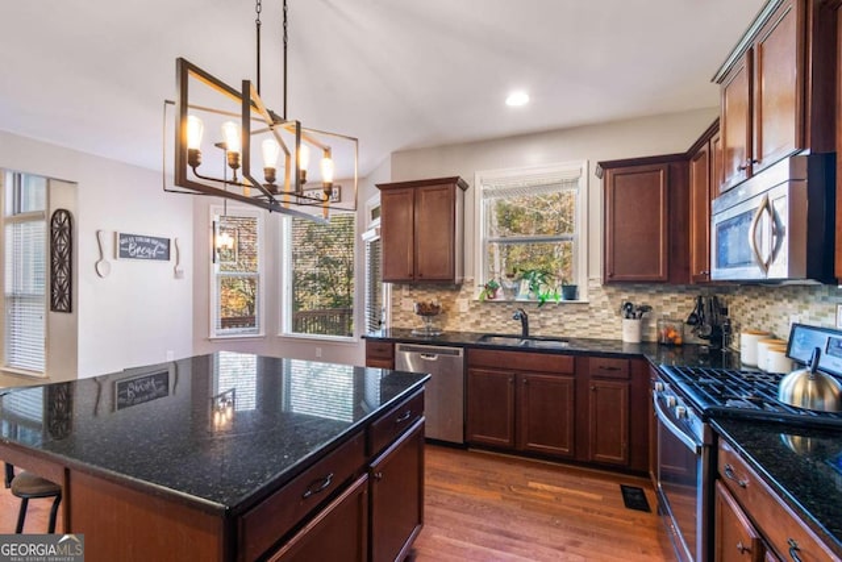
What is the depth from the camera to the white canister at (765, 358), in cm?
214.6
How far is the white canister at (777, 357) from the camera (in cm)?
202.6
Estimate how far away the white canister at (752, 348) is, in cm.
230.9
